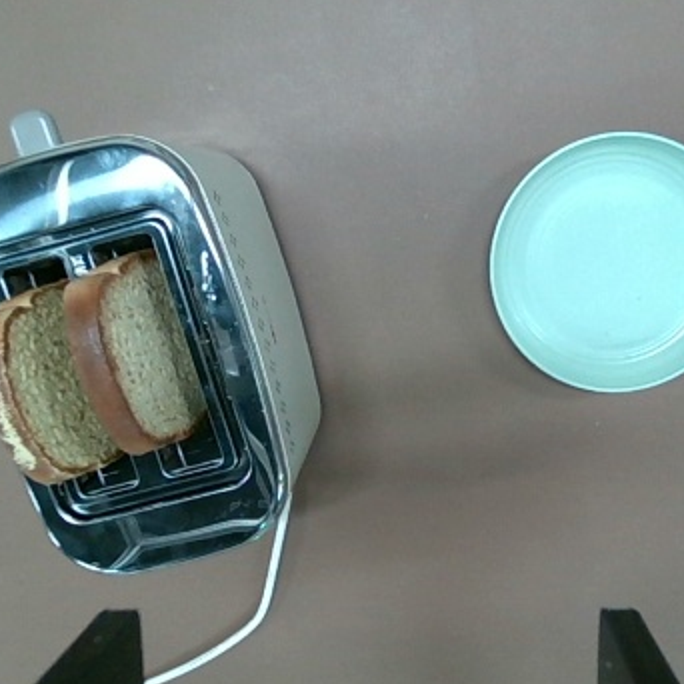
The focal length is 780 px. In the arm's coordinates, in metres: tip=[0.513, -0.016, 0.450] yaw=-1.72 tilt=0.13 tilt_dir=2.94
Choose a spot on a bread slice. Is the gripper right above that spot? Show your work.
Bread slice: pixel (129, 345)
Going straight down, the gripper lands at: (412, 288)
Gap right in the picture ≈ -0.145 m
Gap up in the picture ≈ 0.005 m, after correcting for the viewing angle (in raw pixels, the point is below the landing spot)
Picture right, in the arm's axes = (cos(yaw), sin(yaw)) = (cos(-1.72), sin(-1.72)) = (-0.149, -0.989)
Picture up, in the arm's axes = (-sin(yaw), cos(yaw)) = (0.989, -0.149)
Move = gap right × picture right + gap up × picture up = -0.145 × (-0.149, -0.989) + 0.005 × (0.989, -0.149) = (0.027, 0.143) m
Target = tip + move = (0.513, -0.016) + (0.027, 0.143) = (0.540, 0.127) m
Distance to move = √(0.027² + 0.143²) = 0.146 m
Lined up (within 0.02 m)? 0.146 ≥ 0.02, so no
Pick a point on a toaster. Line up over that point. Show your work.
Toaster: pixel (59, 213)
Going straight down, the gripper lands at: (412, 288)
Gap right in the picture ≈ -0.187 m
Gap up in the picture ≈ 0.074 m
Picture right, in the arm's axes = (cos(yaw), sin(yaw)) = (cos(-1.72), sin(-1.72)) = (-0.149, -0.989)
Picture up, in the arm's axes = (-sin(yaw), cos(yaw)) = (0.989, -0.149)
Move = gap right × picture right + gap up × picture up = -0.187 × (-0.149, -0.989) + 0.074 × (0.989, -0.149) = (0.101, 0.174) m
Target = tip + move = (0.513, -0.016) + (0.101, 0.174) = (0.614, 0.158) m
Distance to move = √(0.101² + 0.174²) = 0.201 m
Already lined up (within 0.02 m)? 0.201 ≥ 0.02, so no
